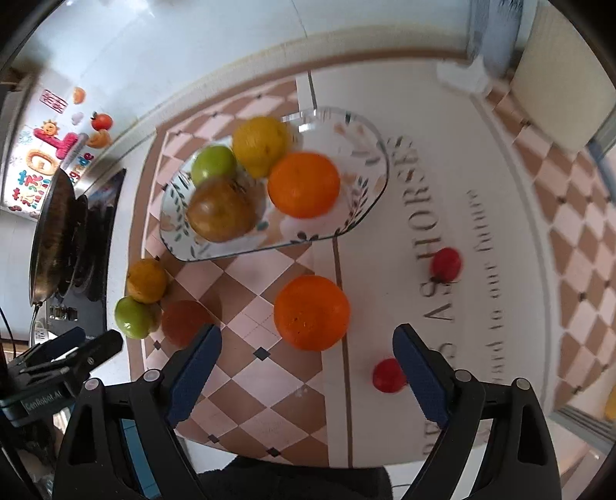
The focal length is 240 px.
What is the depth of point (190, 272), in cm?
26.6
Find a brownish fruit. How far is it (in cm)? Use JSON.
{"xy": [221, 214], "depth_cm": 19.5}
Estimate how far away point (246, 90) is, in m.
0.312
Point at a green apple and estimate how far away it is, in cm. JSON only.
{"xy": [133, 316], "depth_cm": 23.3}
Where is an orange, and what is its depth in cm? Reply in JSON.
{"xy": [311, 308], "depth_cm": 17.0}
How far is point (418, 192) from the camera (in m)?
0.209
